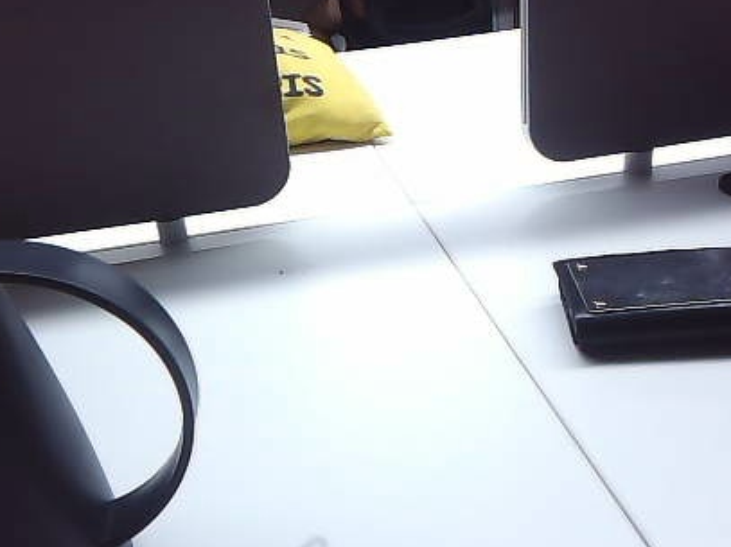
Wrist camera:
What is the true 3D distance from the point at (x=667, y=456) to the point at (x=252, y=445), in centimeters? approx. 20.1 cm
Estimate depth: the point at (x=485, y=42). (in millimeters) approx. 1348 mm
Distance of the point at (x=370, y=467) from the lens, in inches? approx. 15.5 in
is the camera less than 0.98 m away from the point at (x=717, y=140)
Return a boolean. true
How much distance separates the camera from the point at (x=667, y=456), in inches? approx. 15.0 in
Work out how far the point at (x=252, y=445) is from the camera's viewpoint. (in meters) approx. 0.418 m
